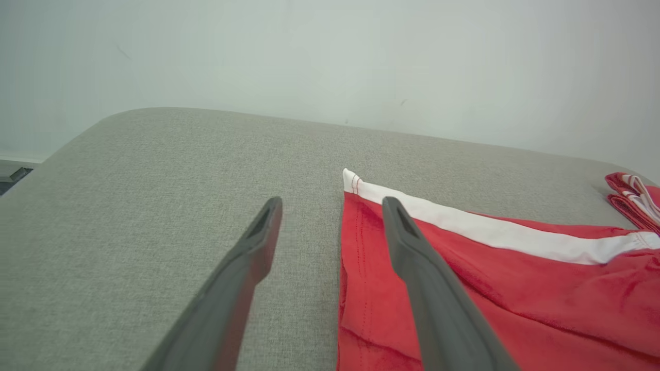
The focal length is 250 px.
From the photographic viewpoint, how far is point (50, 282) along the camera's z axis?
153 mm

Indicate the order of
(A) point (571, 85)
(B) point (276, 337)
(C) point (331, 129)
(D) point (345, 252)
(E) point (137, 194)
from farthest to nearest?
(A) point (571, 85), (C) point (331, 129), (E) point (137, 194), (D) point (345, 252), (B) point (276, 337)

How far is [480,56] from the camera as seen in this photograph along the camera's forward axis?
50.0cm

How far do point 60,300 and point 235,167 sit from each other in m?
0.16

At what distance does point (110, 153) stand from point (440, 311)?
0.33m

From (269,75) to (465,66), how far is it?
15.85 inches

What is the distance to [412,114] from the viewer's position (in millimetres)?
565

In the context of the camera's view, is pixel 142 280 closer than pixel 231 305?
No

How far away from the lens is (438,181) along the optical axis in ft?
0.95

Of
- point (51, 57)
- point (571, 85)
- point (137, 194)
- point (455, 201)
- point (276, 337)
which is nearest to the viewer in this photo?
point (276, 337)

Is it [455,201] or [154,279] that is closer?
[154,279]

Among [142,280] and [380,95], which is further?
[380,95]

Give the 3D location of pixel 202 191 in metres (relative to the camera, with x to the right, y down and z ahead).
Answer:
(-0.112, 0.012, 0.225)

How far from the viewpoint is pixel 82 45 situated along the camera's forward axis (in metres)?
0.44

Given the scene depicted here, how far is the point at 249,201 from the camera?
0.734 ft

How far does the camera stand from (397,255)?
8.0 cm

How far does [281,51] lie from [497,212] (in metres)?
0.44

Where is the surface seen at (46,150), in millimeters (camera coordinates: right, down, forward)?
(-654, -65, 553)

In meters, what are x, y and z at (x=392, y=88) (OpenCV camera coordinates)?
(0.137, -0.189, 0.528)

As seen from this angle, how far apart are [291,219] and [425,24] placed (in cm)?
45.9

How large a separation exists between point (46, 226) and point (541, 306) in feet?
1.21

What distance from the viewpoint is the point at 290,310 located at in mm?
160

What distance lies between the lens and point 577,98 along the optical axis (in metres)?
0.56
